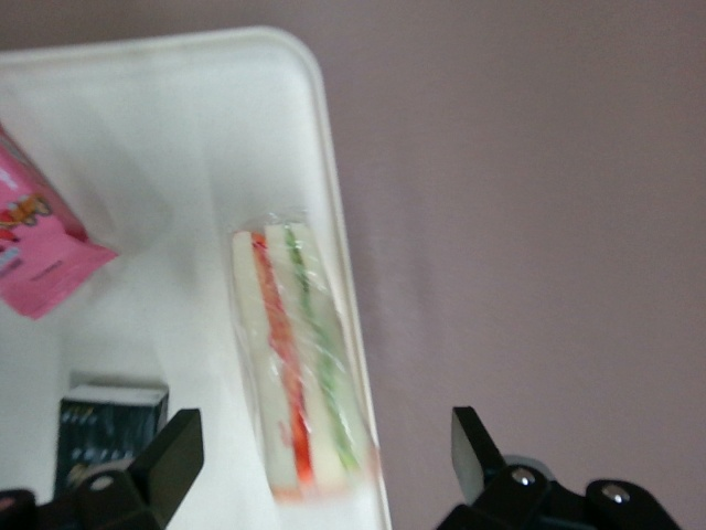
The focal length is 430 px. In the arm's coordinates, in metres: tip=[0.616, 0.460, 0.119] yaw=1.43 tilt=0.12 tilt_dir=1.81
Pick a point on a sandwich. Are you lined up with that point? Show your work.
Sandwich: at (296, 366)
Where the gripper would land: (324, 354)
Error right in the picture ≈ -0.016 m
Error up in the picture ≈ -0.004 m
Picture right, in the arm's axes = (cos(yaw), sin(yaw)) = (cos(1.43), sin(1.43)) = (0.140, 0.990)
Picture up, in the arm's axes = (-sin(yaw), cos(yaw)) = (-0.990, 0.140)
Move = error right · picture right + error up · picture up = -0.016 · (0.140, 0.990) + (-0.004) · (-0.990, 0.140) = (0.002, -0.016) m
Goal = tip + move = (0.616, 0.460) + (0.002, -0.016) = (0.618, 0.444) m
Distance to move = √(0.002² + (-0.016)²) = 0.016 m
Lined up (within 0.02 m)? 0.016 < 0.02, so yes
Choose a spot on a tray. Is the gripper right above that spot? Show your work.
Tray: at (200, 66)
Where the gripper would land: (324, 354)
Error right in the picture ≈ -0.069 m
Error up in the picture ≈ 0.164 m
Picture right, in the arm's axes = (cos(yaw), sin(yaw)) = (cos(1.43), sin(1.43)) = (0.140, 0.990)
Picture up, in the arm's axes = (-sin(yaw), cos(yaw)) = (-0.990, 0.140)
Move = error right · picture right + error up · picture up = -0.069 · (0.140, 0.990) + 0.164 · (-0.990, 0.140) = (-0.172, -0.045) m
Goal = tip + move = (0.616, 0.460) + (-0.172, -0.045) = (0.444, 0.415) m
Distance to move = √((-0.172)² + (-0.045)²) = 0.178 m
Lined up (within 0.02 m)? 0.178 ≥ 0.02, so no
